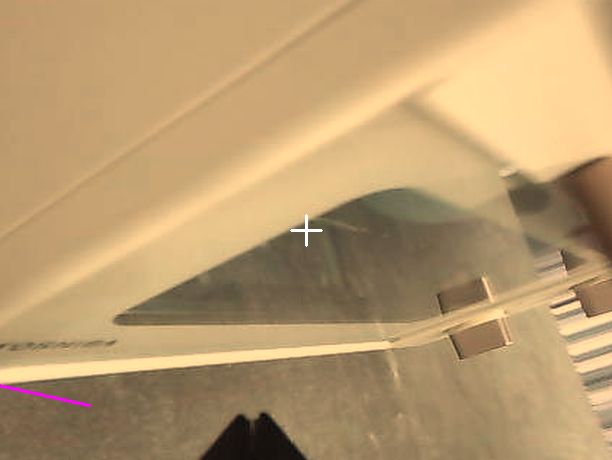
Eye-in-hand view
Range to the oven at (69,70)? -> 11.8 centimeters
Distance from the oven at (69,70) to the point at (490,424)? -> 56.4 centimeters
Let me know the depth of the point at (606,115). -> 12.8 centimeters
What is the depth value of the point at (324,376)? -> 40.0 centimeters
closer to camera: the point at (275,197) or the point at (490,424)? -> The point at (275,197)
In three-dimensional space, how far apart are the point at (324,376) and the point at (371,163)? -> 30.0 centimeters
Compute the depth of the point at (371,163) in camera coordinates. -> 11.8 centimeters
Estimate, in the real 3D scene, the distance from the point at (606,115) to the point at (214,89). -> 7.4 centimeters
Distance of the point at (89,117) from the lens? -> 11.5 centimeters
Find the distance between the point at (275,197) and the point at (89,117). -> 3.5 centimeters
